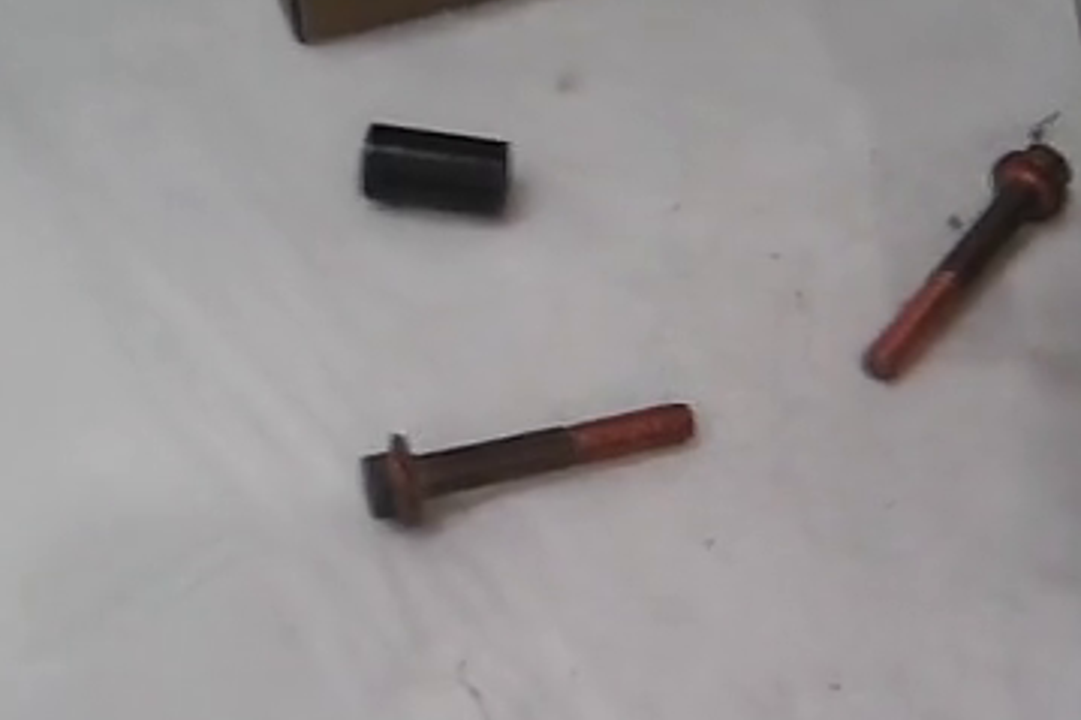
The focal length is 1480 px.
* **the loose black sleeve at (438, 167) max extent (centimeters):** 3.4
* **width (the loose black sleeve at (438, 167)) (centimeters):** 1.7
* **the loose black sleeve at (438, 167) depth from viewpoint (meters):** 0.347
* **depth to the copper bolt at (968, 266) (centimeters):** 35.3
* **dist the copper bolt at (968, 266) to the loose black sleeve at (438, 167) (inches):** 5.0
